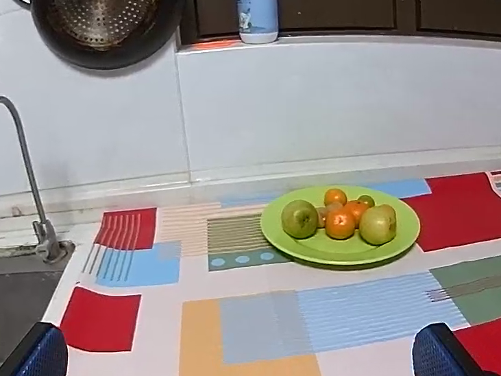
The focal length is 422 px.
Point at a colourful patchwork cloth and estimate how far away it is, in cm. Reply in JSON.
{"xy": [265, 357], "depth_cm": 37.6}
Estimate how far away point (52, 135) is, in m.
0.612
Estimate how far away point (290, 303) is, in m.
0.445
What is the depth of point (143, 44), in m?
0.544
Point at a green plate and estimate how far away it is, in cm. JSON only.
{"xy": [402, 237], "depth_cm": 51.5}
